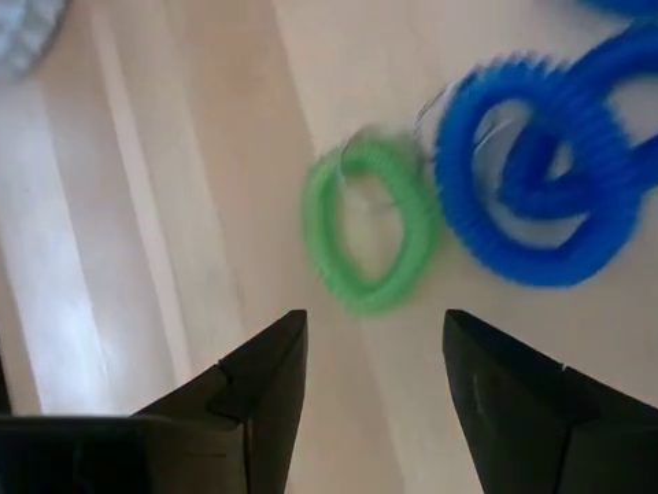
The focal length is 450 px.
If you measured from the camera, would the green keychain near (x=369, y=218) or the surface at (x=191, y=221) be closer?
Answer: The green keychain near (x=369, y=218)
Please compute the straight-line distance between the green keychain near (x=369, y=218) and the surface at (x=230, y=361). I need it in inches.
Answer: 3.4 in
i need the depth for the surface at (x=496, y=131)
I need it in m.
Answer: 0.123 m
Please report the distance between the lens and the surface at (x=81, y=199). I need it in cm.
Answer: 22.1 cm
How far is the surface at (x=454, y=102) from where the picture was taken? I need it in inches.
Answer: 4.7 in
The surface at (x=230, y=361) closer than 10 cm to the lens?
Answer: Yes
